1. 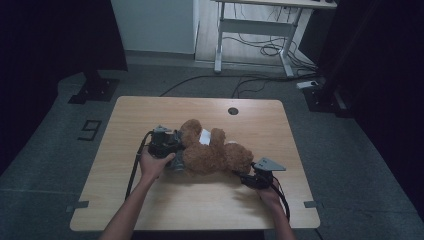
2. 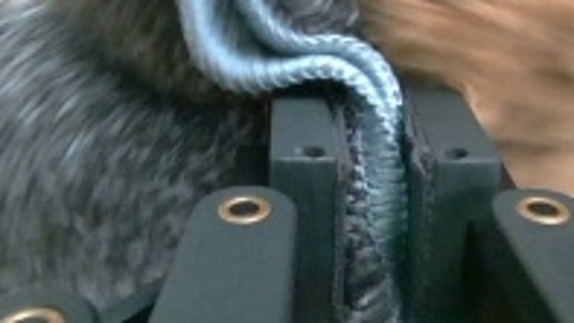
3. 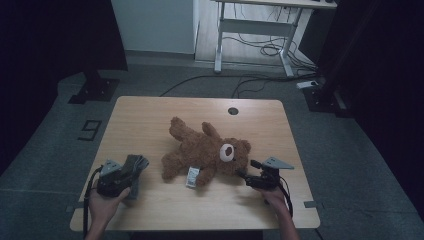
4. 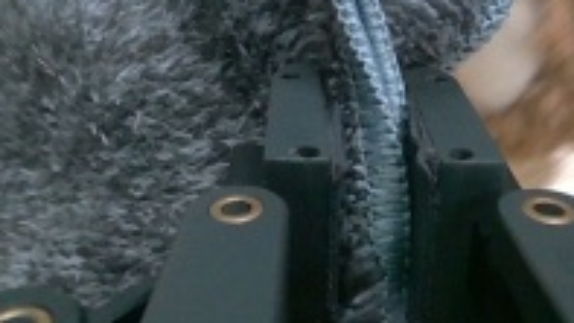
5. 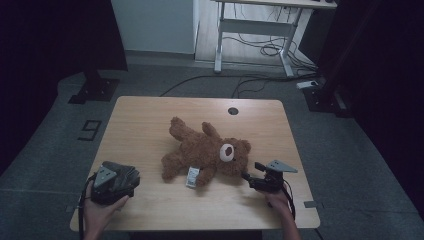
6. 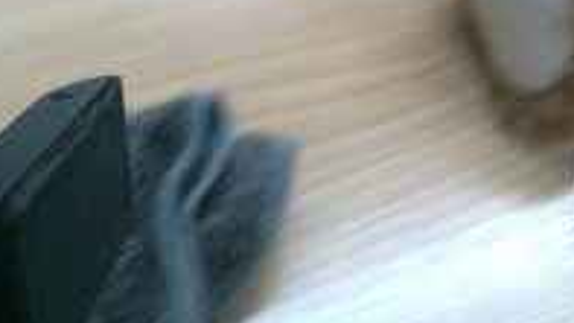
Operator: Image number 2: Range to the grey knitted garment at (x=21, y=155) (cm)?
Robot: Around 12.0 cm
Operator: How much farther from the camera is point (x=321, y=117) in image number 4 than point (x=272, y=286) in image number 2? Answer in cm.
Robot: 3.0 cm
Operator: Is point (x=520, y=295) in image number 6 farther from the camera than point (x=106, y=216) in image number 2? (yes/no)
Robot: Yes
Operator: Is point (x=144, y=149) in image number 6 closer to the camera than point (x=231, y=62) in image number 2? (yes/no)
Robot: No
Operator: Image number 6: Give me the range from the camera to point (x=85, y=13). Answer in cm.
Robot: Around 23.3 cm
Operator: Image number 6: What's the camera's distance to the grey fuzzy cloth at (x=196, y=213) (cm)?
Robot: Around 17.6 cm
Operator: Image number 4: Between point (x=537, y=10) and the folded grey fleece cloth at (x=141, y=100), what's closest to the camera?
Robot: The folded grey fleece cloth at (x=141, y=100)
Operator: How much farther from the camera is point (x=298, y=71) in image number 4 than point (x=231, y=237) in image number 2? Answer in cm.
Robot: 3.8 cm
